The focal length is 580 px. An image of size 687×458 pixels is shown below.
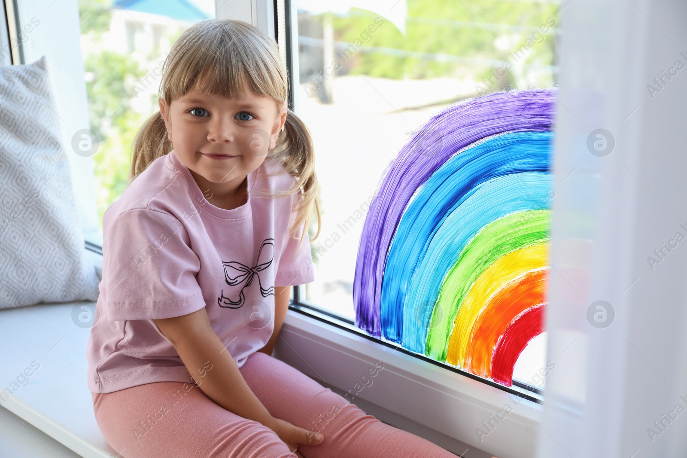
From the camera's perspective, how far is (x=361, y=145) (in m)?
0.91

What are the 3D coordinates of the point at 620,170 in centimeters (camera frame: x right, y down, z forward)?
(22, -5, 45)

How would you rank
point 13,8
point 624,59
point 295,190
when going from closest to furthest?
1. point 624,59
2. point 295,190
3. point 13,8

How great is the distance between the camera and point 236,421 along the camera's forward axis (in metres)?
0.74

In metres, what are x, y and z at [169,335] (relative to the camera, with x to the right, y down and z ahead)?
(-0.23, 0.14, 0.75)

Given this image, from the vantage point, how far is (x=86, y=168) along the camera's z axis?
1452 mm

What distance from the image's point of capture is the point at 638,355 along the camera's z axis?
49 centimetres

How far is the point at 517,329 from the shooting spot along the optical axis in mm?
779

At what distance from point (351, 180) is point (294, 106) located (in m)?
0.18

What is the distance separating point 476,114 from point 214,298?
1.44 ft

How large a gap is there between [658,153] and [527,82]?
0.26 m

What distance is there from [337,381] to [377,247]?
25 centimetres

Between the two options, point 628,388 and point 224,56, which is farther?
point 224,56

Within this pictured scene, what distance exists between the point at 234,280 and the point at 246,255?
4 centimetres

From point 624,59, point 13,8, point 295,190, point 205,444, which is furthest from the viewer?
point 13,8

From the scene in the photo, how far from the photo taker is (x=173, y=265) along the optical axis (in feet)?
2.44

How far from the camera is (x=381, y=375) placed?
898 millimetres

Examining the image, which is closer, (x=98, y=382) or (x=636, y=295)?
(x=636, y=295)

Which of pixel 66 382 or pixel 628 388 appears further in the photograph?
pixel 66 382

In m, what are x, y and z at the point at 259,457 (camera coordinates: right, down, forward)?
(-0.10, 0.27, 0.69)

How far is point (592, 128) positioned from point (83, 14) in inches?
48.4

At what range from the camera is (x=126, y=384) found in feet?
2.61

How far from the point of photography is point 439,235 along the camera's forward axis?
82 centimetres
